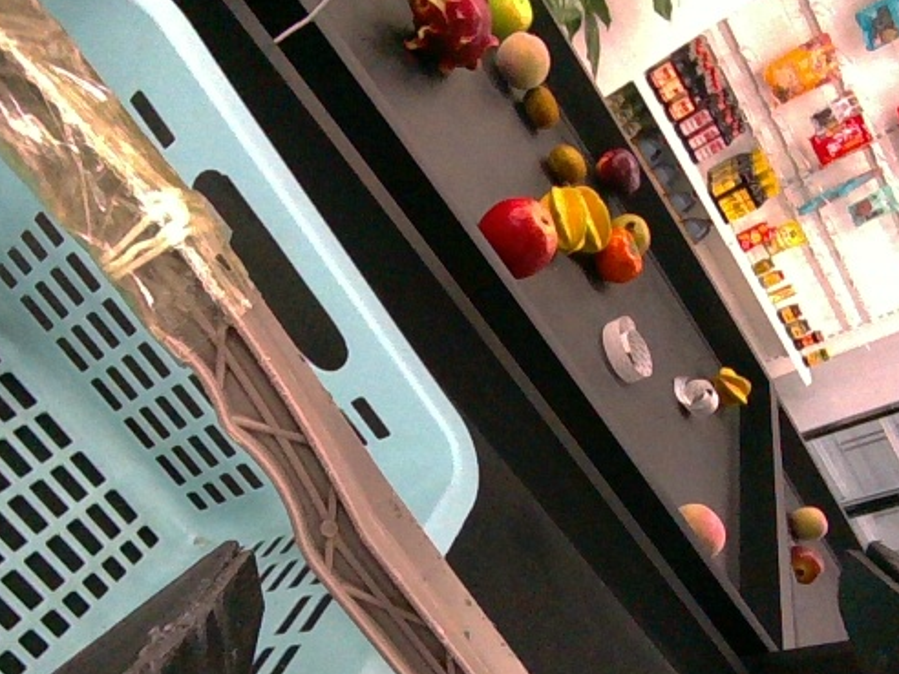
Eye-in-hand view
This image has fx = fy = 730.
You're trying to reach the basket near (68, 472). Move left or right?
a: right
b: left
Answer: b
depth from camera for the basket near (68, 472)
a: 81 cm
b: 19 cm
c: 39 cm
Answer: c
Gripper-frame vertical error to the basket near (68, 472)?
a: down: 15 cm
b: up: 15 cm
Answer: a
